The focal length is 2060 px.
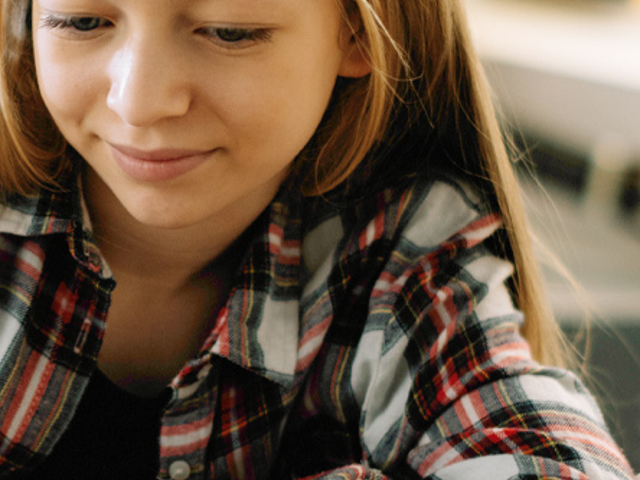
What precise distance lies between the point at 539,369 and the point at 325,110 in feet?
0.60

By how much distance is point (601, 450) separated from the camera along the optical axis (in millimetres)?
1041

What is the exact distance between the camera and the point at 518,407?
1.06 metres

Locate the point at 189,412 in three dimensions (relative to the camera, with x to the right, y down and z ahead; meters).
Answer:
(-0.07, 0.10, 1.14)

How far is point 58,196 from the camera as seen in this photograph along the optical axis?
1123 millimetres

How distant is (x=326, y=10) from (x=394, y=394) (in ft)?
0.71

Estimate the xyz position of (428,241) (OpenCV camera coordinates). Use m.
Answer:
(0.06, 0.00, 1.14)

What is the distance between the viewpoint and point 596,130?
3277mm

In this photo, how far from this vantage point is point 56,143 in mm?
1112

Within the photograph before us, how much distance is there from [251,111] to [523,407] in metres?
0.20

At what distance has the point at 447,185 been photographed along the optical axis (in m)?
1.18

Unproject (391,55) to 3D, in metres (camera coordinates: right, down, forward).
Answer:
(0.04, -0.10, 1.11)

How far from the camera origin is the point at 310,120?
106cm

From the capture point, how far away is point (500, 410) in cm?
106

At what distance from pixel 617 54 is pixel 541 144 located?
21 centimetres

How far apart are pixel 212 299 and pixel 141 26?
27 cm

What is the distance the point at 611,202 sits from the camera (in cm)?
317

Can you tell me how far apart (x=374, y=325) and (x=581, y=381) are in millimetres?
118
